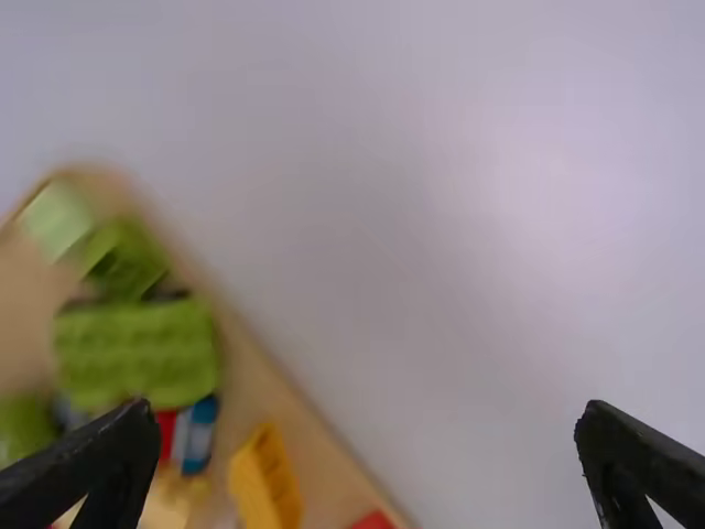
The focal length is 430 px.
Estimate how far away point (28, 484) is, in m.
0.060
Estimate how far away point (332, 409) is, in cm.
24.7
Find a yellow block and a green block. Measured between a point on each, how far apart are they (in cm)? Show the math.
Yellow block: at (264, 479), depth ≈ 22.8 cm
Green block: at (138, 351), depth ≈ 22.7 cm
Offset across the image ≈ 9.6 cm
Depth offset = 22.8 - 22.7 = 0.1 cm
Straight-line distance = √(offset across the image² + depth offset²) = √(9.6² + 0.1²) = 9.6 cm
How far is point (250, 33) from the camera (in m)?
0.221
